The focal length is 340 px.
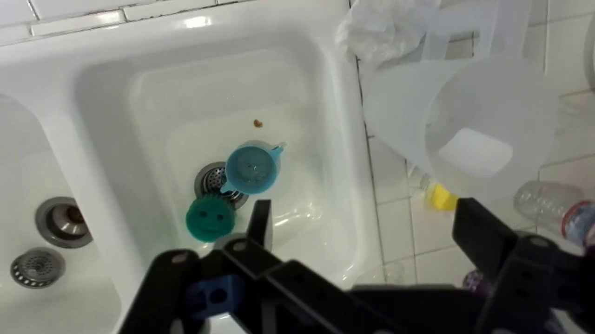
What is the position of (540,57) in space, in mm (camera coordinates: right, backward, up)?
(349, -495, 162)

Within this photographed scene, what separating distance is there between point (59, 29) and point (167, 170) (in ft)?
1.00

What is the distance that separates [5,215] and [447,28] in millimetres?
836

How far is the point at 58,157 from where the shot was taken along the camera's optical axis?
0.47 meters

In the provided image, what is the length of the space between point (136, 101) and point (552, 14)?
666 mm

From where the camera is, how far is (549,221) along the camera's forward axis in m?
0.58

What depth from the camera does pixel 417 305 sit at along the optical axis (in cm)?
9.0

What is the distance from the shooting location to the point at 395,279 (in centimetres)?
60.4

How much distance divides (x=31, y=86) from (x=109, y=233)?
0.744 feet

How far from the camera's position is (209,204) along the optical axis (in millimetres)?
671

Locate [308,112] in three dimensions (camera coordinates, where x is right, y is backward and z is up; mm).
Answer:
(18, -644, 106)

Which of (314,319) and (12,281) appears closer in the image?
(314,319)

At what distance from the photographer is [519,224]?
0.64m

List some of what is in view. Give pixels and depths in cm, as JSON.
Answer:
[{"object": "green scrubber", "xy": [209, 219], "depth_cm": 67.8}]

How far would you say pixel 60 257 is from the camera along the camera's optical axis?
69.7 centimetres

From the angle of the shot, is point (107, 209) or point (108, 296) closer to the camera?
point (107, 209)

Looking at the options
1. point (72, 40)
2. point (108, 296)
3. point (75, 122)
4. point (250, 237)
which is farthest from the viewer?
point (108, 296)

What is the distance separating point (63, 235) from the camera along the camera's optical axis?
692 millimetres
